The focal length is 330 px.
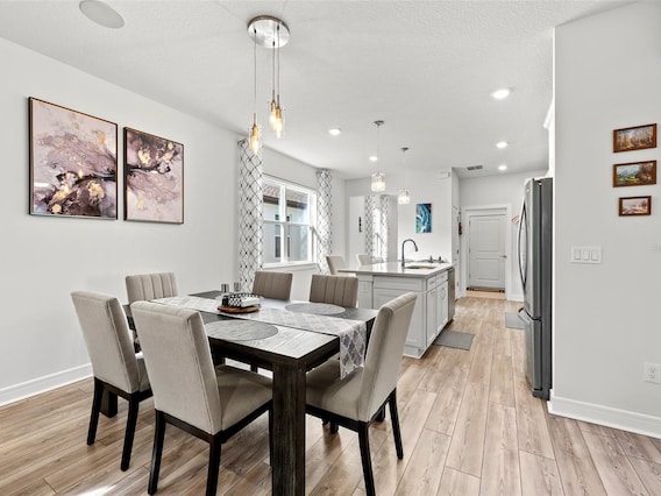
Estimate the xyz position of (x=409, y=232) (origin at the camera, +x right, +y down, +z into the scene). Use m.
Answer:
(1.57, -0.32, 6.76)

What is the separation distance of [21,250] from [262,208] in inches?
106

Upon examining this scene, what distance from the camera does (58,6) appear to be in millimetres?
2004

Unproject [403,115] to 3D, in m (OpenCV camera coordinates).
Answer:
(0.80, -1.47, 3.73)

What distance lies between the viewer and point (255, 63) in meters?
2.64

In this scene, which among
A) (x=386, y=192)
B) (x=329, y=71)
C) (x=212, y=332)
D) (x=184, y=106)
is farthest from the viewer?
(x=386, y=192)

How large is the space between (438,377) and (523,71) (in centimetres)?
270

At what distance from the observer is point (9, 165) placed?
2372 mm

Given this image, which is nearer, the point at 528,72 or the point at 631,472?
the point at 631,472

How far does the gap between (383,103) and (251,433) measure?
312cm

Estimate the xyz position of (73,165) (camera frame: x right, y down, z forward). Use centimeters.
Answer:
(-213, -68, 270)

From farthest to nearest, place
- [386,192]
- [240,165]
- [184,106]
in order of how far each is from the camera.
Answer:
[386,192] → [240,165] → [184,106]

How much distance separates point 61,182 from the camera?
2.62 meters

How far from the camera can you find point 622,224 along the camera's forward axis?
218 cm

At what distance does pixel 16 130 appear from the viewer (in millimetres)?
2408

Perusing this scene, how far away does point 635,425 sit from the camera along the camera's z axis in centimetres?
215

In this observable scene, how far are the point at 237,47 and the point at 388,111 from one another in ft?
5.73

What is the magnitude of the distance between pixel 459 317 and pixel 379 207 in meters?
2.89

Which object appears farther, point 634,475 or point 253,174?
point 253,174

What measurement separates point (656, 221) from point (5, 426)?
4.31m

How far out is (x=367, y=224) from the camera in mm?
7081

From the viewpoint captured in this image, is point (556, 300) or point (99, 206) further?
point (99, 206)

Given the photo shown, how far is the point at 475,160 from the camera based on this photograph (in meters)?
5.68
